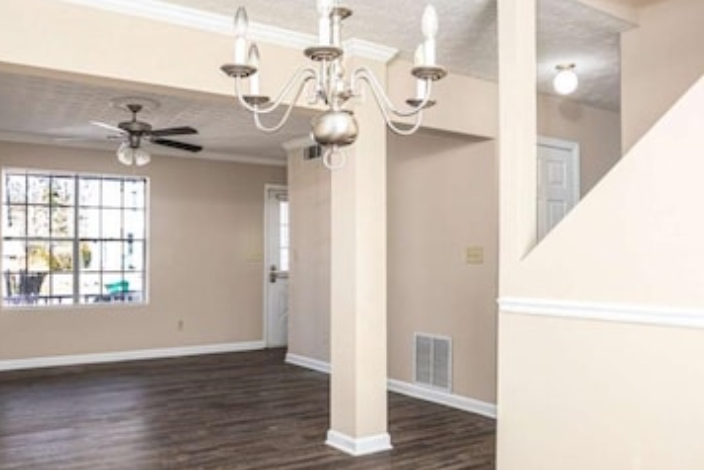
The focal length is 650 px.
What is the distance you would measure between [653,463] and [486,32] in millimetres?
2515

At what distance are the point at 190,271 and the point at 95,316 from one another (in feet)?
4.07

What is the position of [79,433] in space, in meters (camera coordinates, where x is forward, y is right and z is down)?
(4.40, -1.90, 1.38)

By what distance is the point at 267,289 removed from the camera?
8491mm

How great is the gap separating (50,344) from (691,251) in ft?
21.3

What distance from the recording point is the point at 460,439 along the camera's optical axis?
4389 mm

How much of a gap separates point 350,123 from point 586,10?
7.20 ft

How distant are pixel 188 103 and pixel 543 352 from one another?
367 cm

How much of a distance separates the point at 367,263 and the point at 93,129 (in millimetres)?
3706

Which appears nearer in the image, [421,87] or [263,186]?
[421,87]

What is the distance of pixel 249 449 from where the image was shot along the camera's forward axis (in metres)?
4.11

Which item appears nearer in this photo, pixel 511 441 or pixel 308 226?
pixel 511 441

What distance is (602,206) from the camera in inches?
114

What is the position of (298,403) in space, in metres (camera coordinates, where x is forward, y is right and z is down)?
(5.40, -0.46, 1.42)

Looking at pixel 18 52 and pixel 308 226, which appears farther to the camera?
pixel 308 226

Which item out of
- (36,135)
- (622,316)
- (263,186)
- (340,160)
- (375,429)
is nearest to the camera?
(622,316)

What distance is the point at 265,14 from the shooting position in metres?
3.58

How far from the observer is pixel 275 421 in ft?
15.8

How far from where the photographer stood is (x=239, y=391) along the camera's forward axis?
19.2 ft

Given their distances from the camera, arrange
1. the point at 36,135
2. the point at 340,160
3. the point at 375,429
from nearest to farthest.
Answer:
the point at 340,160, the point at 375,429, the point at 36,135

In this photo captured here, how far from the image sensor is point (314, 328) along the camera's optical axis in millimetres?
7118

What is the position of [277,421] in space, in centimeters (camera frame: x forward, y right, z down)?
(481, -57, 141)

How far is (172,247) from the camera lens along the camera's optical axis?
308 inches
